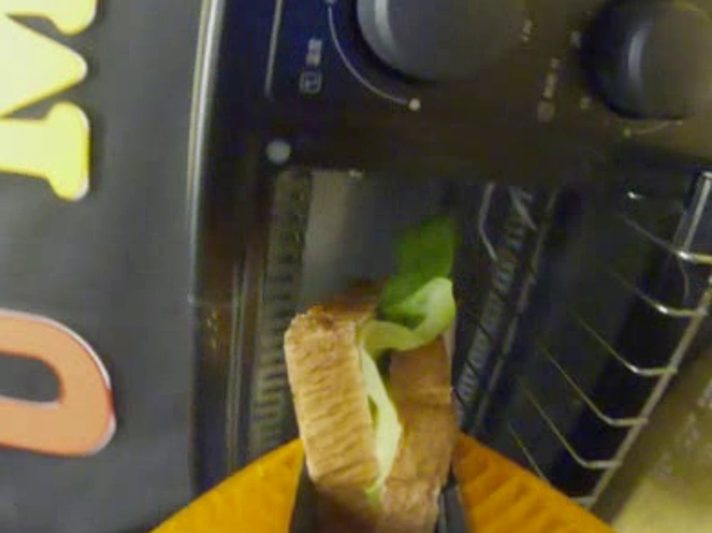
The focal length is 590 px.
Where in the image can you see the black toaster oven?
(472, 91)

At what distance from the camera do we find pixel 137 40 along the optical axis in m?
0.57

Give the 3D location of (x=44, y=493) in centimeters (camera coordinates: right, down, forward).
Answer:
(-49.5, 42.9, 77.2)

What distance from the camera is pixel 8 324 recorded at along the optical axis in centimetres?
67.5

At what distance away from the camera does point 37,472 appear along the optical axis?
2.485 feet

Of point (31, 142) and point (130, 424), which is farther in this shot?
point (130, 424)

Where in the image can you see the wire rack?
(600, 346)

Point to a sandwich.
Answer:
[372, 437]

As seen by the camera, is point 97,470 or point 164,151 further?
point 97,470

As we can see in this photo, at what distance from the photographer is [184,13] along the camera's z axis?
0.56 meters

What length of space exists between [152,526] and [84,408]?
0.885 feet

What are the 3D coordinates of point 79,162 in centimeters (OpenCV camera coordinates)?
(-32.1, -13.0, 61.4)

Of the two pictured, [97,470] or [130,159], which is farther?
[97,470]

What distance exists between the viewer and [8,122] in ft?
1.92

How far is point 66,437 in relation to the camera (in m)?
0.74

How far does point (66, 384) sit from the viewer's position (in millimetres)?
714

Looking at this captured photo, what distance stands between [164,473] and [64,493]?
191 millimetres

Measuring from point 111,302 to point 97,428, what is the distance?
23.0 centimetres

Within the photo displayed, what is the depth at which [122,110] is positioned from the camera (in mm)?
595

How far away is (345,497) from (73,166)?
62.1cm
